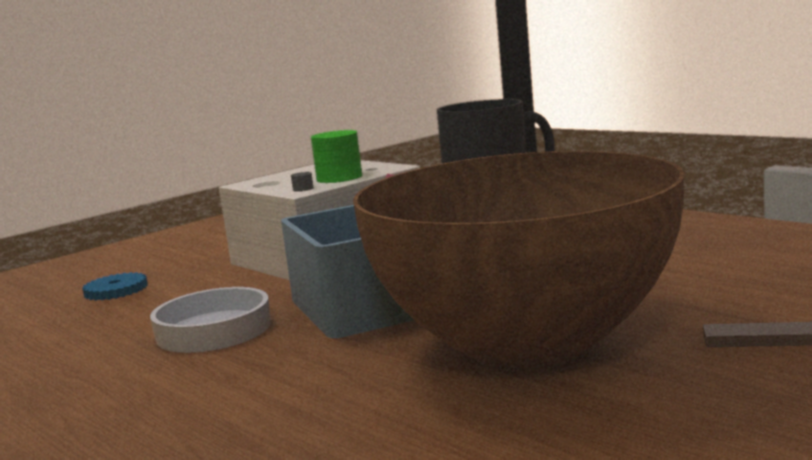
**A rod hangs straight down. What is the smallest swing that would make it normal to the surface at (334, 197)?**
90°

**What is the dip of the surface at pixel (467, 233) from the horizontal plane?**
88°

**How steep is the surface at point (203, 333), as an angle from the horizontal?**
89°

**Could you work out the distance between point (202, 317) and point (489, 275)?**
11.4in

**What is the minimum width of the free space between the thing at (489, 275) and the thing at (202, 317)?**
4.3in

